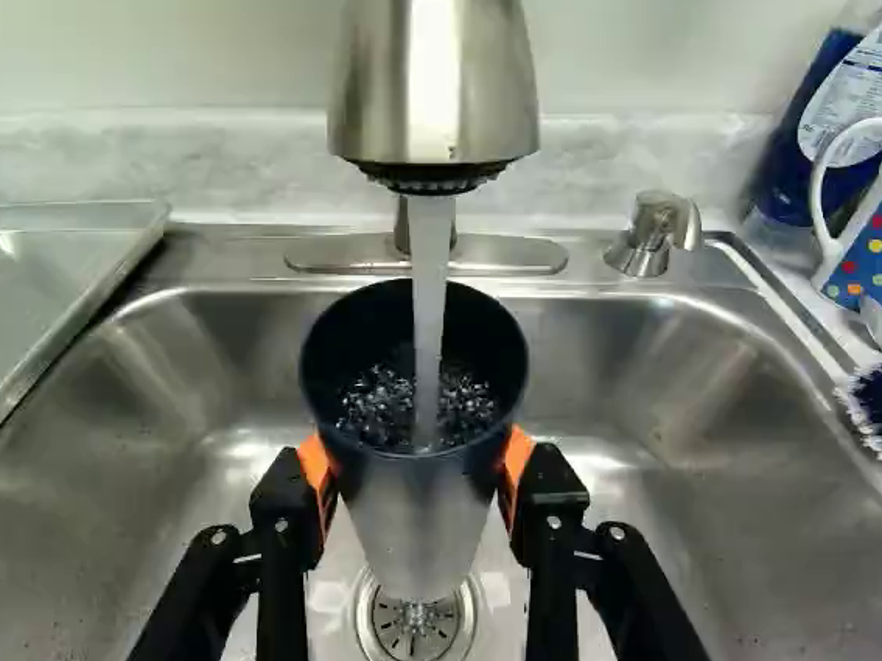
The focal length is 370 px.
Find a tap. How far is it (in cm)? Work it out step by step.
Location: (668, 220)
Endpoints: (637, 277), (681, 198)
Size in pixels = √((681 − 637)² + (277 − 198)²) = 90 px
Real size ≈ 7.4 cm
Distance from the camera = focal length × real size ÷ size in pixels = 370 × 7.4 ÷ 90 = 30.4 cm
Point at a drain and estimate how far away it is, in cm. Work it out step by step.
Location: (416, 643)
Endpoints: (357, 625), (472, 637)
Size in pixels = √((472 − 357)² + (637 − 625)²) = 116 px
Real size ≈ 10.6 cm
Distance from the camera = focal length × real size ÷ size in pixels = 370 × 10.6 ÷ 116 = 33.8 cm
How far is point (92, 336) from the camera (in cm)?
28.4
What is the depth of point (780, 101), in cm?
33.3
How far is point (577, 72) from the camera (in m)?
0.327
